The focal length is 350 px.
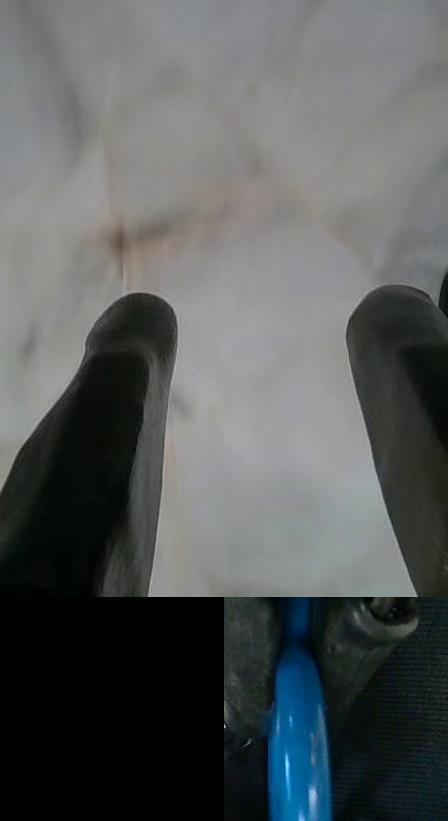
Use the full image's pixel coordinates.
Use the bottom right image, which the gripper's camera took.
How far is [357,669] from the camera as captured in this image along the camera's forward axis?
0.215ft

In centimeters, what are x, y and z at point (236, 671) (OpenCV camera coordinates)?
(-1.8, -0.7, 6.2)

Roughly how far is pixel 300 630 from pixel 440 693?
53 millimetres

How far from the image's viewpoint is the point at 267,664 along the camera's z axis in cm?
6.1

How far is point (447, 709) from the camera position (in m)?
0.102

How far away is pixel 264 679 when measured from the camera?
0.205 ft

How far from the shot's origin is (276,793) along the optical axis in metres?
0.062

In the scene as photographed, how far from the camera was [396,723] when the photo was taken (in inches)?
3.99

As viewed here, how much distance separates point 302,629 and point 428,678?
5.0cm

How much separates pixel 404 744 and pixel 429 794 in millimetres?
15

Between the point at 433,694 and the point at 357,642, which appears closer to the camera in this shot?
the point at 357,642

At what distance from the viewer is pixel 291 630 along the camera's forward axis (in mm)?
63

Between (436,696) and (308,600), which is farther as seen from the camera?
(436,696)

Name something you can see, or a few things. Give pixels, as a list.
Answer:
- blue plastic hanger (298, 801)

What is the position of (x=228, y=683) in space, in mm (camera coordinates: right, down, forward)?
(-20, -5, 64)

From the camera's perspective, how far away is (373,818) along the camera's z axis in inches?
3.74

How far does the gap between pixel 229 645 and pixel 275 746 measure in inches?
0.75

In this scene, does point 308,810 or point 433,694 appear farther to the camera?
point 433,694
